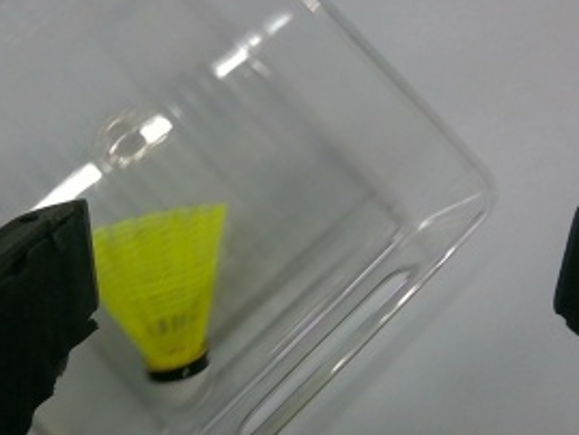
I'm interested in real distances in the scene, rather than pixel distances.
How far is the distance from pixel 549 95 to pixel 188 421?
0.244 meters

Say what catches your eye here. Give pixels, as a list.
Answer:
- yellow shuttlecock [162,287]

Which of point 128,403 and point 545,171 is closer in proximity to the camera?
point 128,403

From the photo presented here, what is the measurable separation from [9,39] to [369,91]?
17.8 cm

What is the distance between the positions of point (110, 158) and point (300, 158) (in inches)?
3.53

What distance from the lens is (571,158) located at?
0.805ft

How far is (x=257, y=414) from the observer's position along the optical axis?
20.9cm

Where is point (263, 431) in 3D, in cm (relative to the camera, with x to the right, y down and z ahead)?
(-1.2, 9.5, 20.9)

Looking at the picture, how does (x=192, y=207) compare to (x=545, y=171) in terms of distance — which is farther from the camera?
(x=545, y=171)

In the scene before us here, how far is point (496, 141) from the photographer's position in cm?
24.1

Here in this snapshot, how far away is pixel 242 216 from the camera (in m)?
0.219

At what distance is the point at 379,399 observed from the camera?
0.217 meters

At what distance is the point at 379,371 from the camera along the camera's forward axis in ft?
0.718

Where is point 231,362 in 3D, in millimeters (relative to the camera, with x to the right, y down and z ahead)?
(-26, 65, 211)

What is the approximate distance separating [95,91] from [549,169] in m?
0.233

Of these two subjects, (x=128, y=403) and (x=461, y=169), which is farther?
(x=461, y=169)

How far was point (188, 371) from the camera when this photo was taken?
183mm

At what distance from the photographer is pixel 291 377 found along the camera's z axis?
21.3 cm
